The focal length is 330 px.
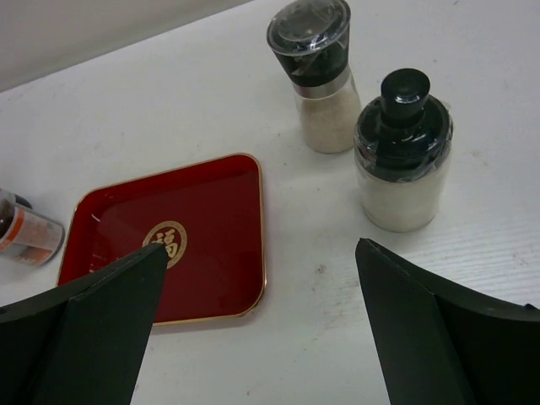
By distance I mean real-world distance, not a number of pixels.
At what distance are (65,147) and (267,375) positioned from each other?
440mm

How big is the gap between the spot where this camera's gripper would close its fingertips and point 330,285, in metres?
0.15

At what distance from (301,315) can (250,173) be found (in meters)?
0.15

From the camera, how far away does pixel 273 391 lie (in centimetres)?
26.2

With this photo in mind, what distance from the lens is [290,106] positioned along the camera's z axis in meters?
0.39

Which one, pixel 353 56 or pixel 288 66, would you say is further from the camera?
pixel 353 56

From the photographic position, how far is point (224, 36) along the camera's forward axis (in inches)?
19.07

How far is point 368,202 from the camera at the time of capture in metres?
0.27

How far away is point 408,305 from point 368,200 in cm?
17.5

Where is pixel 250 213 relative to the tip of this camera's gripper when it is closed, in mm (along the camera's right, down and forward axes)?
(-16, -12, 187)

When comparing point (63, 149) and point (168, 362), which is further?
point (63, 149)

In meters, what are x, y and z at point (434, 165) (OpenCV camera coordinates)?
(0.098, -0.024, 0.199)

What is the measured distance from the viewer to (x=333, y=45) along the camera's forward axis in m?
0.23

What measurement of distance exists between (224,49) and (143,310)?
43.7 centimetres

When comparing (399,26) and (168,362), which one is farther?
(399,26)

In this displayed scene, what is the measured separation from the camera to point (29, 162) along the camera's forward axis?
50.5cm

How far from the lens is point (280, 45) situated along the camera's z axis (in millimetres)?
238

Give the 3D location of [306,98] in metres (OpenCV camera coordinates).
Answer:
(0.030, -0.091, 0.280)

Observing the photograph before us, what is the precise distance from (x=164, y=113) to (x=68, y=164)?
0.527ft

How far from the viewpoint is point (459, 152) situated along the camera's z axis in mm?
299

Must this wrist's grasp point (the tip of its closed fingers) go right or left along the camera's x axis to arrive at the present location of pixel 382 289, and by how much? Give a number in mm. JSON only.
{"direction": "right", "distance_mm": 43}

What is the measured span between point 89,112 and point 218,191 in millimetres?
299

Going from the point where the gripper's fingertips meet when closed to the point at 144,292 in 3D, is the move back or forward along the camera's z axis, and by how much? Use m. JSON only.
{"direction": "back", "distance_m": 0.026}

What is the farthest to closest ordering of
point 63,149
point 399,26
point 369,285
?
point 63,149 > point 399,26 > point 369,285

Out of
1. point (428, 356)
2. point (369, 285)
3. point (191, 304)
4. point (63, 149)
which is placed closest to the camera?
point (428, 356)

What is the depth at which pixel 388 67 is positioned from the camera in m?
0.37

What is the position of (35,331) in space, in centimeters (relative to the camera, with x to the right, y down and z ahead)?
(-4.9, 2.6, 6.8)
